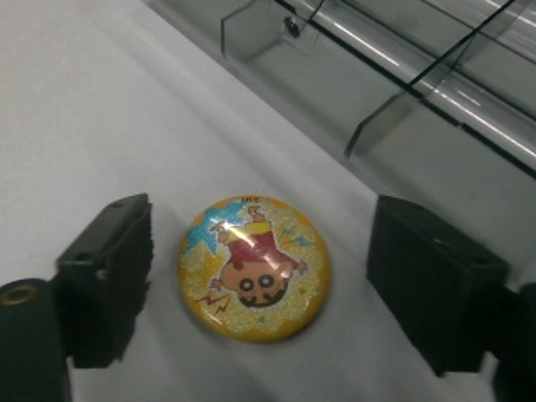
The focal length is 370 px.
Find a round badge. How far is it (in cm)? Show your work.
Location: (252, 272)
Endpoints: (180, 268), (327, 268)
Size in pixels = 327 - 180 = 147 px
Physical size ≈ 4.3 cm
Distance from the camera = focal length · physical size / size in pixels = 370 · 4.3 / 147 = 10.8 cm
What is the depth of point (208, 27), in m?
0.16
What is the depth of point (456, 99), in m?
0.13
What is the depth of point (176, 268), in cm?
10.7
